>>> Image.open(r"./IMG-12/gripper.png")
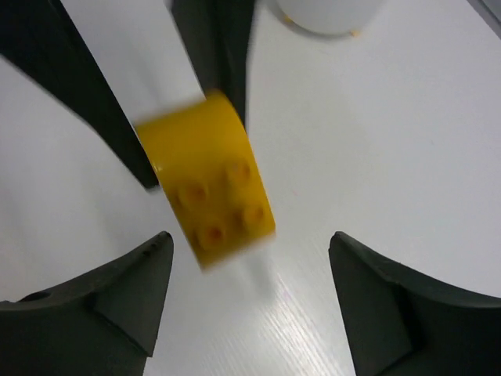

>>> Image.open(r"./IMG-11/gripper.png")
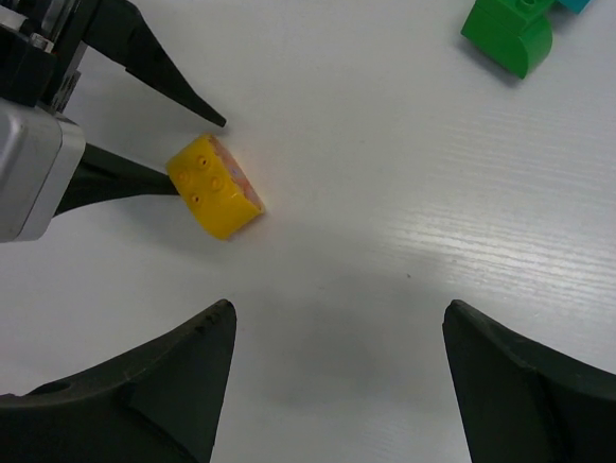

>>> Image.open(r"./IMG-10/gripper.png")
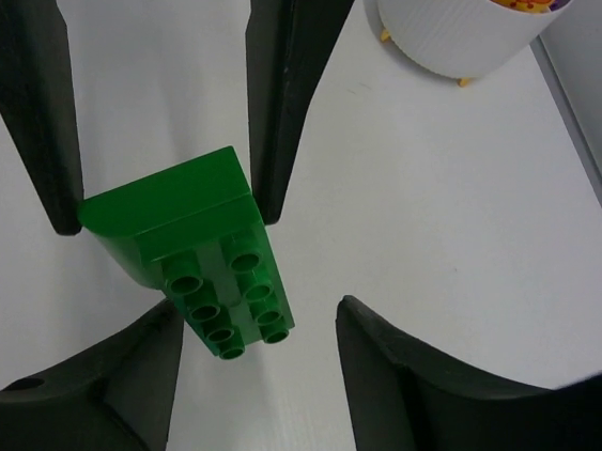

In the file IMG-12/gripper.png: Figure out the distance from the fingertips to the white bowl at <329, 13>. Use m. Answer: 0.310 m
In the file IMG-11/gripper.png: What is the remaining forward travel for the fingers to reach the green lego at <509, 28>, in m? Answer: 0.154 m
